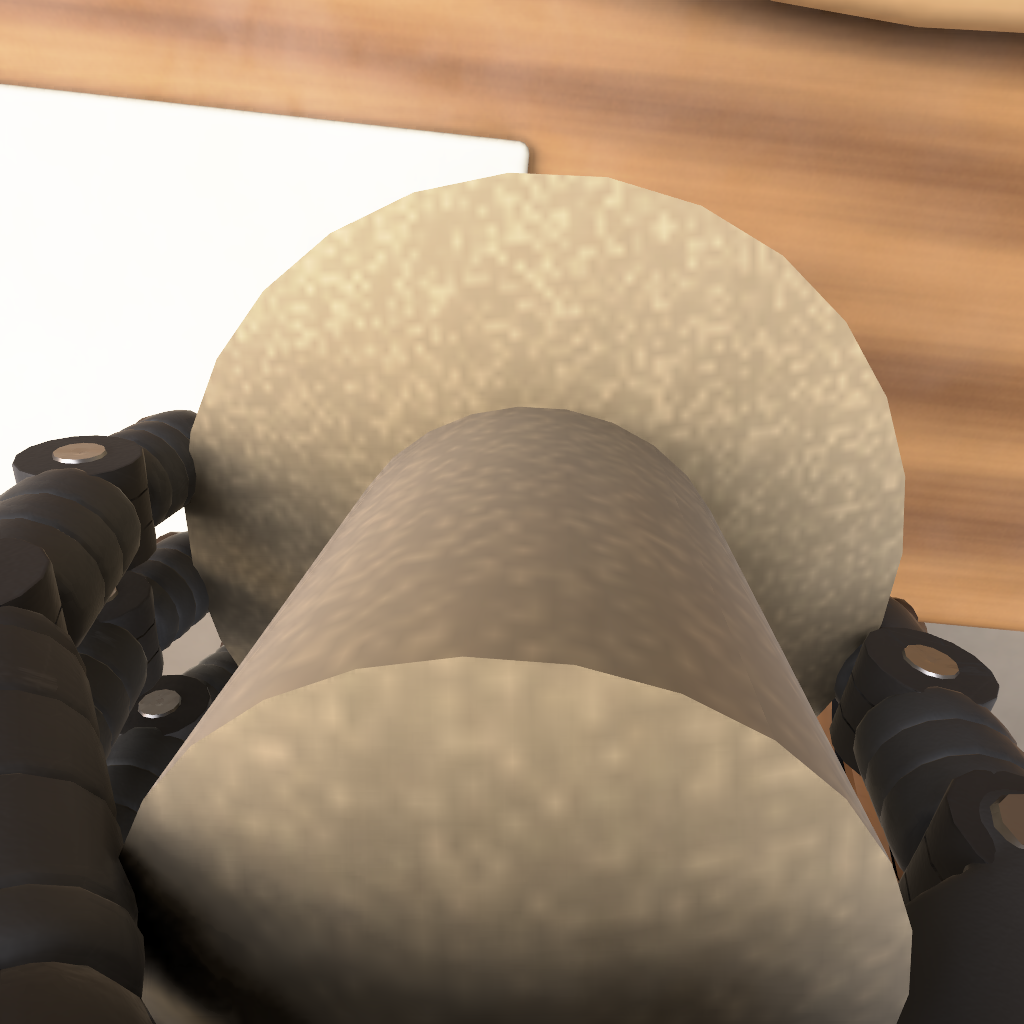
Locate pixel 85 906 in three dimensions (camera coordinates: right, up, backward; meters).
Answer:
(-0.027, -0.025, -0.043)

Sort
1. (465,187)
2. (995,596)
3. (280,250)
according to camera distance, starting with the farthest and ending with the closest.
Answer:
(995,596) → (280,250) → (465,187)

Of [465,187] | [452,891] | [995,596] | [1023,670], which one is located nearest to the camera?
[452,891]

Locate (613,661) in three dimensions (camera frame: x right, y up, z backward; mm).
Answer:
(6, -9, -43)

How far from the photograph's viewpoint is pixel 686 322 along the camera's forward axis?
0.096 metres

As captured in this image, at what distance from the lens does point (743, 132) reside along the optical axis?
0.255 m

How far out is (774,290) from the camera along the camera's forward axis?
0.317ft

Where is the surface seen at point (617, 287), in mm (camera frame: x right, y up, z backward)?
(14, 31, -95)

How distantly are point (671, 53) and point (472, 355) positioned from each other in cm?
21.3

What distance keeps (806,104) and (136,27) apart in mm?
241

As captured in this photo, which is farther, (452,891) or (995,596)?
(995,596)

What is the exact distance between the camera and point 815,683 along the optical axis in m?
0.120

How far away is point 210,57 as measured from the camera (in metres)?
0.248

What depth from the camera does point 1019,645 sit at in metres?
1.234

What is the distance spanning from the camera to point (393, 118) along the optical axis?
0.839ft

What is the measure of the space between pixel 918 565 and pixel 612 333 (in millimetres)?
308

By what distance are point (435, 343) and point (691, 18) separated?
0.218m

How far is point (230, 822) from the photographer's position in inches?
1.80

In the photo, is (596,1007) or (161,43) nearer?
(596,1007)

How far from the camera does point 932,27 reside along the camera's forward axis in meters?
0.222

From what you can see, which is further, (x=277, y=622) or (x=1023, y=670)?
(x=1023, y=670)

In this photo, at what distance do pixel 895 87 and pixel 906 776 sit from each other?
0.257 m

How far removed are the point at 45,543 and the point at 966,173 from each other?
316mm
